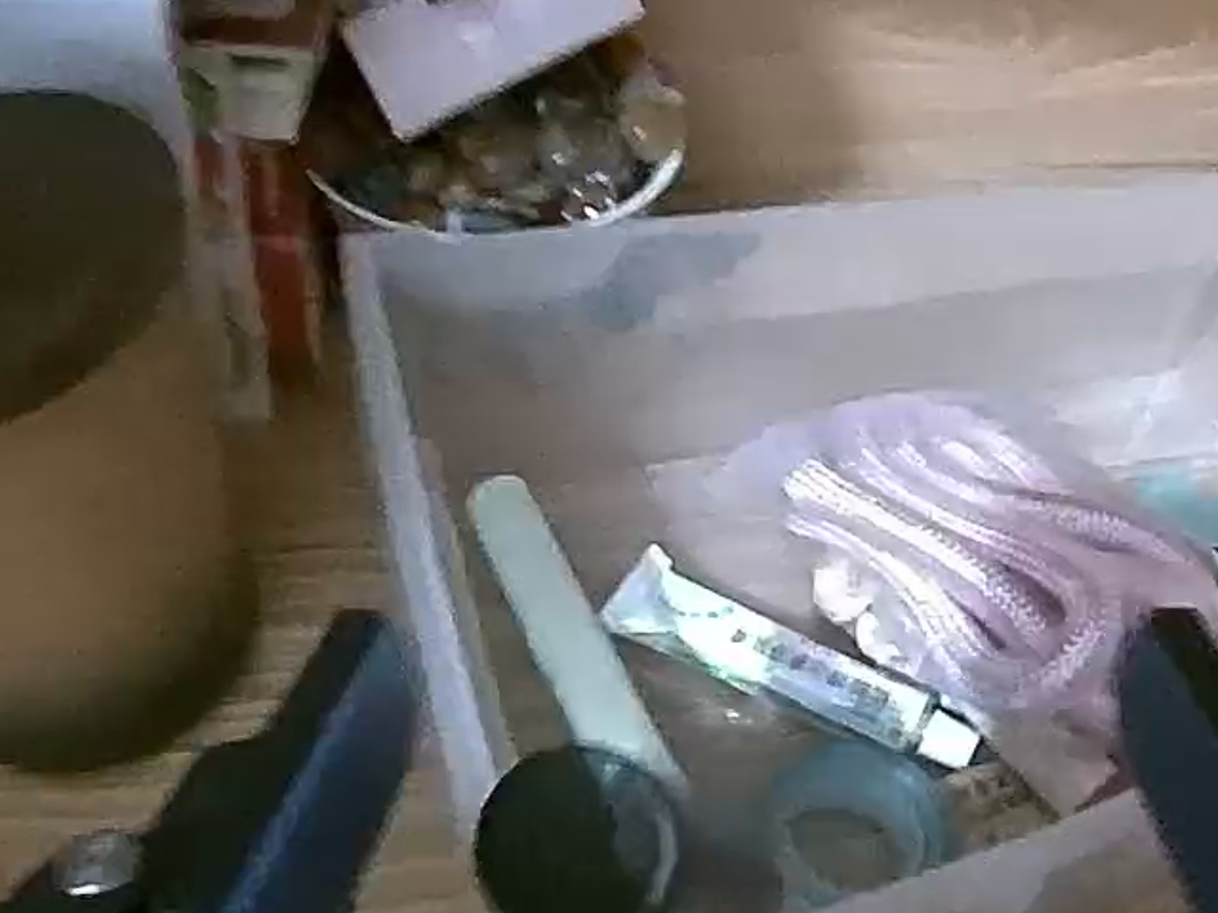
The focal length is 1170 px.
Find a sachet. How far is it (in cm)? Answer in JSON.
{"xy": [788, 669], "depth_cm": 24.3}
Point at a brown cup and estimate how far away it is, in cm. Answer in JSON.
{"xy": [4, 429], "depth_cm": 14.6}
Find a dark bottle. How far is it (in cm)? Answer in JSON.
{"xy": [574, 847], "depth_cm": 12.4}
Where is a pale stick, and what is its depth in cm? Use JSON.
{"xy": [565, 616], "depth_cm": 24.3}
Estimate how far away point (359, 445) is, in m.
0.293
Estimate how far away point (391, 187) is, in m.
0.287
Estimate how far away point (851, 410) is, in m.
0.284
